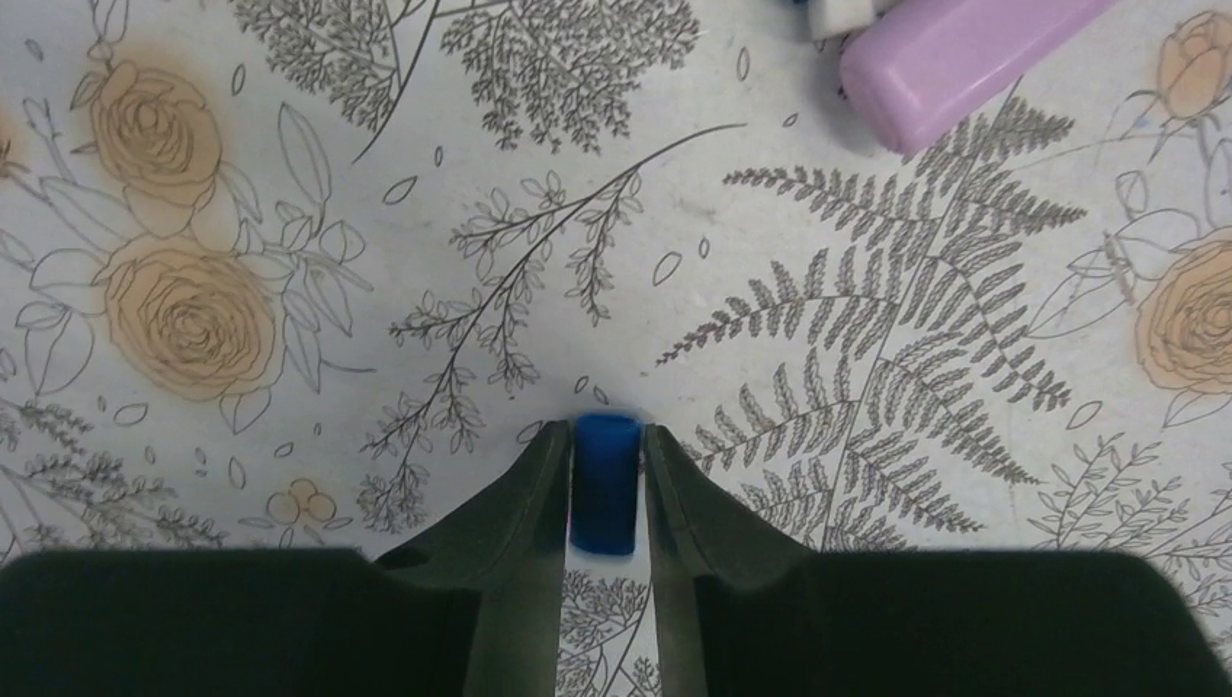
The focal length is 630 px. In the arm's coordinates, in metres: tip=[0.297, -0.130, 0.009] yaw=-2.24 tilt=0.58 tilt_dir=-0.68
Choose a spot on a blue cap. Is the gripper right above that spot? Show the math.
Blue cap: pixel (605, 434)
Spot straight below the gripper: (609, 433)
Gap right in the picture ≈ -0.001 m
Gap up in the picture ≈ 0.003 m
Picture right, in the arm's axes = (cos(yaw), sin(yaw)) = (cos(-2.24), sin(-2.24)) = (-0.620, -0.784)
Picture up, in the arm's axes = (-sin(yaw), cos(yaw)) = (0.784, -0.620)
Move = gap right · picture right + gap up · picture up = -0.001 · (-0.620, -0.784) + 0.003 · (0.784, -0.620) = (0.003, -0.001) m
Target = tip + move = (0.297, -0.130) + (0.003, -0.001) = (0.300, -0.131) m
Length of the move = √(0.003² + (-0.001)²) = 0.003 m
Lined up (within 0.02 m)? 0.003 < 0.02, so yes
